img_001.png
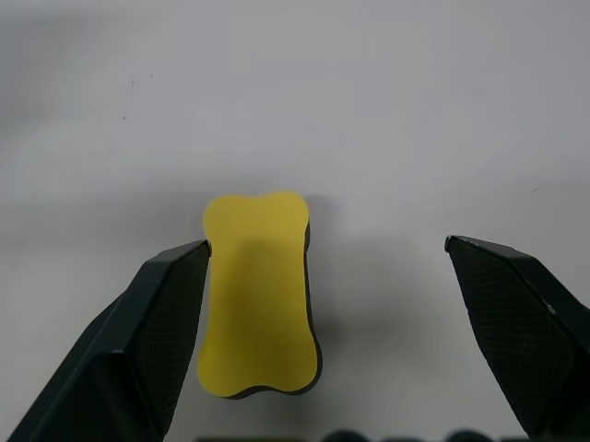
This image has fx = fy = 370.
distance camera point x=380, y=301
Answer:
Maybe 12.1 centimetres.
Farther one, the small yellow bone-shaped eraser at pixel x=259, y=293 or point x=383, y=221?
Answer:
Farther: point x=383, y=221
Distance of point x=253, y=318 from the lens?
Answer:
10.7 centimetres, roughly.
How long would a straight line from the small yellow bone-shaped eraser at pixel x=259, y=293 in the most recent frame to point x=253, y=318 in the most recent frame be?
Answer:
They're about 0.8 centimetres apart.
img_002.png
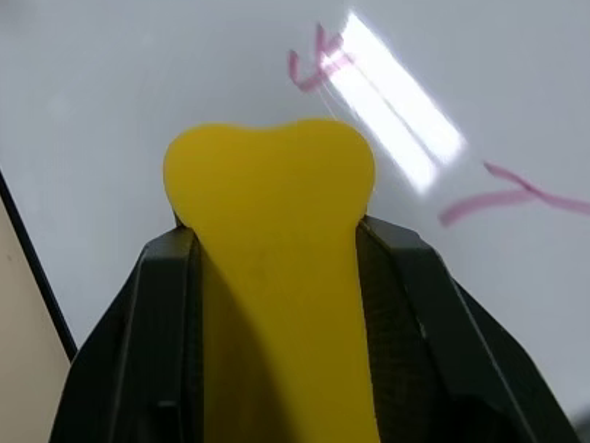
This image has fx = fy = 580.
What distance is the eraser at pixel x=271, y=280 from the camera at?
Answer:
The eraser at pixel x=271, y=280 sits about 9.4 centimetres away.
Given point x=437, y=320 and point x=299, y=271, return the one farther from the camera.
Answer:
That would be point x=299, y=271.
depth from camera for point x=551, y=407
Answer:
Maybe 6.8 centimetres.
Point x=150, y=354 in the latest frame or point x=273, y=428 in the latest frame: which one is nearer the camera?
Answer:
I'd say point x=150, y=354 in the latest frame.
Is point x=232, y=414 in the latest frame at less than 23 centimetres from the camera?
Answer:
Yep.
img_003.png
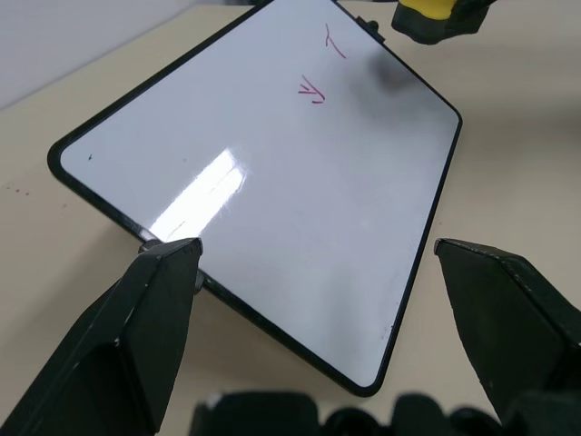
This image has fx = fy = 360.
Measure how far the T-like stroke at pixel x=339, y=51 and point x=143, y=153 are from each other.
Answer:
The distance is about 18.9 centimetres.
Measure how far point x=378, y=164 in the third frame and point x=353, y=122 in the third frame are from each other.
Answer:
3.7 centimetres or so.
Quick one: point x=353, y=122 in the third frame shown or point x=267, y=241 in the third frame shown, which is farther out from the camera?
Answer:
Point x=353, y=122 in the third frame shown, it's more distant.
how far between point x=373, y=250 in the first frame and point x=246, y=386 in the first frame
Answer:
I'd say 6.3 centimetres.
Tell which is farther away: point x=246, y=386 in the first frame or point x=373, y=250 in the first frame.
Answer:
The more distant is point x=373, y=250 in the first frame.
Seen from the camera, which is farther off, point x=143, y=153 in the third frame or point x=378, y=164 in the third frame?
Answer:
Point x=378, y=164 in the third frame is further away.
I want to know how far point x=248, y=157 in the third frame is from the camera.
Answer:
20.9 centimetres.
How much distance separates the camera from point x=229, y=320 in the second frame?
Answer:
9.3 centimetres from the camera.
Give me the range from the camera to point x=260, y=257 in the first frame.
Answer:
The camera is 11.5 centimetres from point x=260, y=257 in the first frame.
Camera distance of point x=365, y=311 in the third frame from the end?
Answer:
12.0 centimetres.
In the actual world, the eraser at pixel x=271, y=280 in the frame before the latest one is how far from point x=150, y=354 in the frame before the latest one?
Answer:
Just about 3.2 centimetres.
